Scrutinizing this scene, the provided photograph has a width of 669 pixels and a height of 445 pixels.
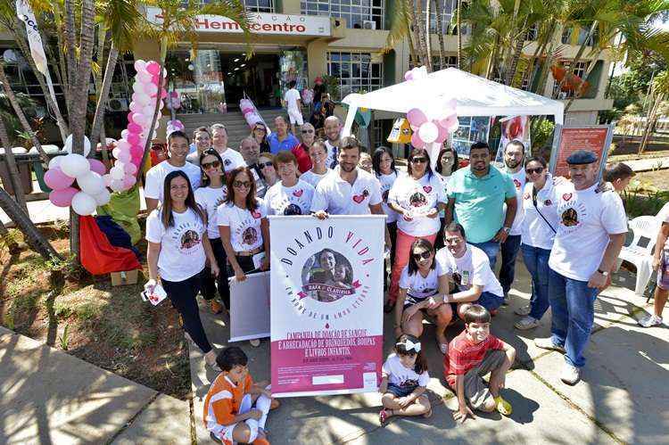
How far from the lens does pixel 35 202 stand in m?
8.56

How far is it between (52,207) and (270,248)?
7.65 meters

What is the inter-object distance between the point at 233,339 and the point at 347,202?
5.36ft

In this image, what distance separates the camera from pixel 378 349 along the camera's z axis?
2977mm

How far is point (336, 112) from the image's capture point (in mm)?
16016

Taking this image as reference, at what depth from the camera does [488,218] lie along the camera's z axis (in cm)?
357

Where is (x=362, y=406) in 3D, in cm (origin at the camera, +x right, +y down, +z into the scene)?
(21, 138, 284)

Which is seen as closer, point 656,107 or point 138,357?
point 138,357

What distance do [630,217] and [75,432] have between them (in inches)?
313

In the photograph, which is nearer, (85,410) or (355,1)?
(85,410)

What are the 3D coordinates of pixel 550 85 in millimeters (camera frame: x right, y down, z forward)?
(13376, -8494, 23344)

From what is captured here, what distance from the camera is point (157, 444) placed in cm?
256

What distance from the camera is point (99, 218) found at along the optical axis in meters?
4.40

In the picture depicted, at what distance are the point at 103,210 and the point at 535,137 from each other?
11759mm

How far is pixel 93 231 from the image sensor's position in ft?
13.6

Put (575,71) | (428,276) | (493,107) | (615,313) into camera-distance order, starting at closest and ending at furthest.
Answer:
(428,276)
(615,313)
(493,107)
(575,71)

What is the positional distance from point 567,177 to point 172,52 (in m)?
14.0

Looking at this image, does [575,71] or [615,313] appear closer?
[615,313]

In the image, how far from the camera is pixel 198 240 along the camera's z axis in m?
3.03

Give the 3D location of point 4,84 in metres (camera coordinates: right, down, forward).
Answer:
(-4.32, -1.81, 4.95)

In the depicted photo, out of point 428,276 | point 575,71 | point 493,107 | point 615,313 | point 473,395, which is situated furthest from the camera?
point 575,71

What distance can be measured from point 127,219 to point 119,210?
0.51 feet

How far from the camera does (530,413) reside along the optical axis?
108 inches
